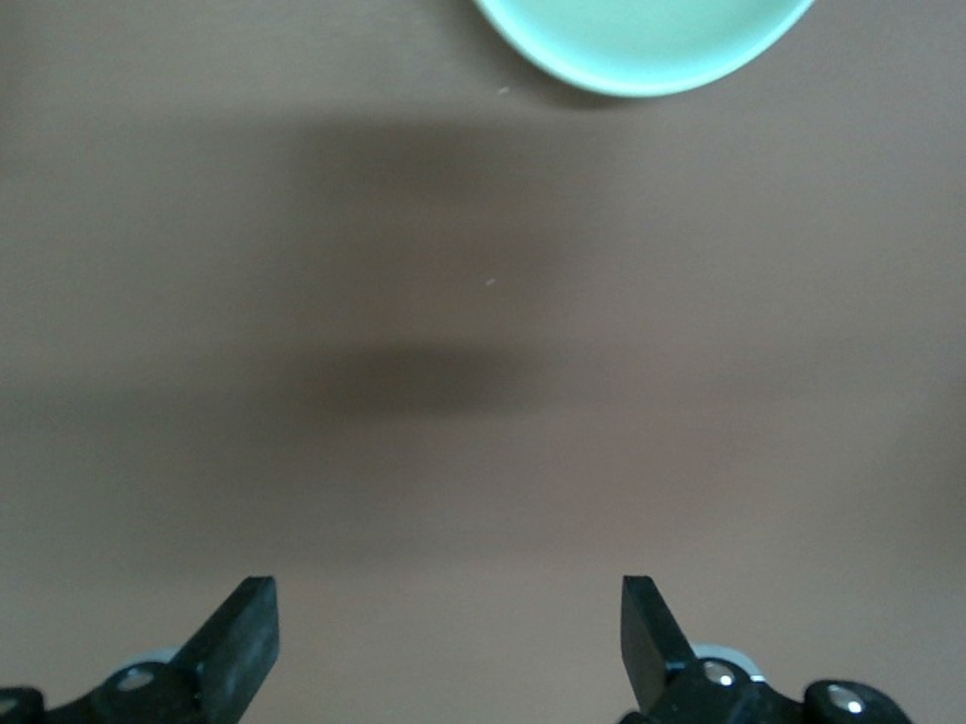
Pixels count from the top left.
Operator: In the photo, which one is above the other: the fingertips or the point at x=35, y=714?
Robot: The fingertips.
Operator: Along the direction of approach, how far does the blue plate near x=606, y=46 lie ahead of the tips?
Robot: 7.3 cm.
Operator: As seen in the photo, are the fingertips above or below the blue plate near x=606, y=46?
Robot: Below.
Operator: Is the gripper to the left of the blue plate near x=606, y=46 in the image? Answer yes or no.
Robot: Yes.
